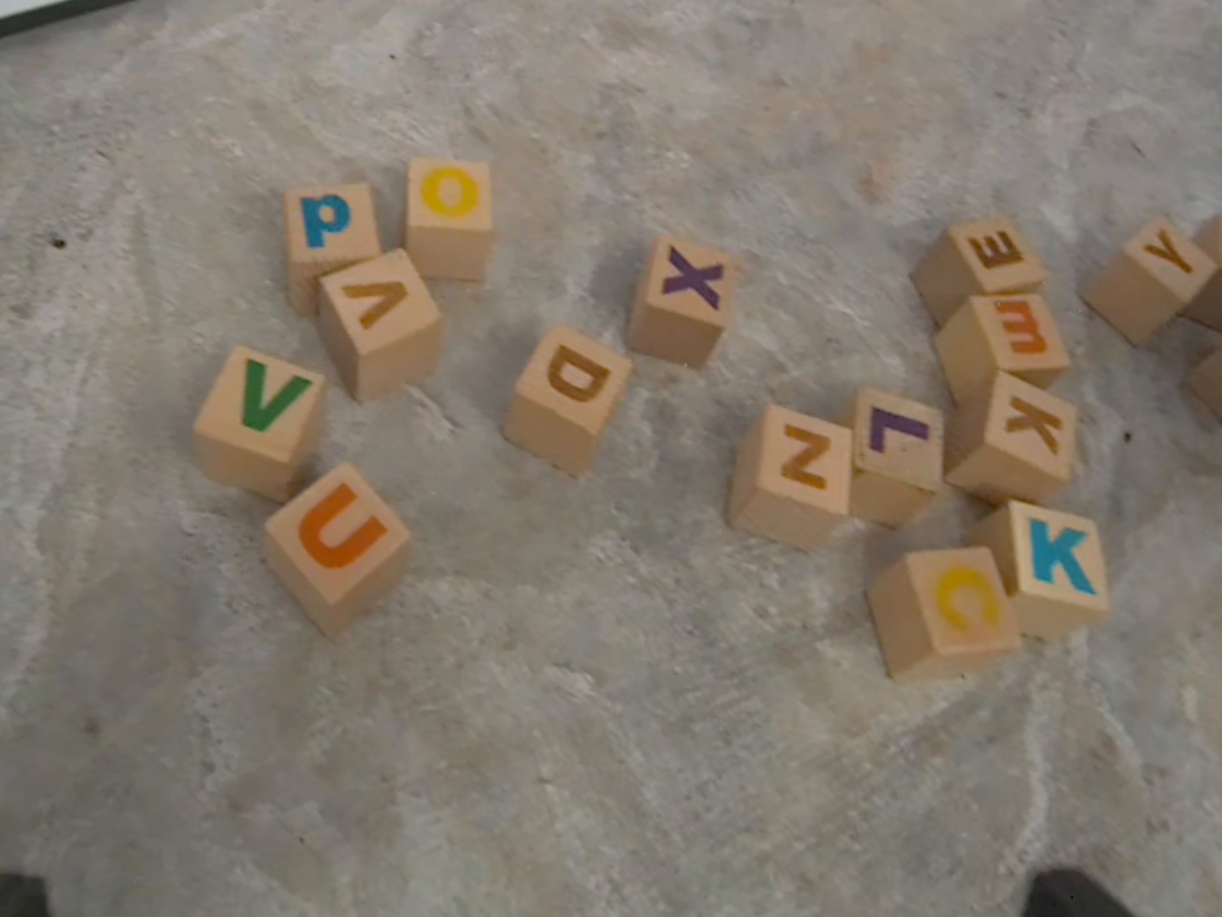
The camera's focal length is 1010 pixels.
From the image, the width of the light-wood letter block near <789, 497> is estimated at 3.6 cm.
